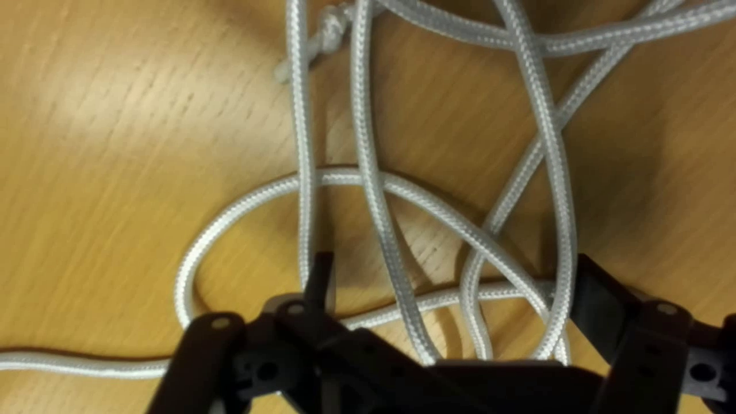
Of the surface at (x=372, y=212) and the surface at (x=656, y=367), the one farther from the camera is the surface at (x=372, y=212).
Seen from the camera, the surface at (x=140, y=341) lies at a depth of 17.6 cm.
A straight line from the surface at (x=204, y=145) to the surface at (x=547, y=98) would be 11.4 cm long.
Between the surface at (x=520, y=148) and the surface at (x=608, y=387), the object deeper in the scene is the surface at (x=520, y=148).
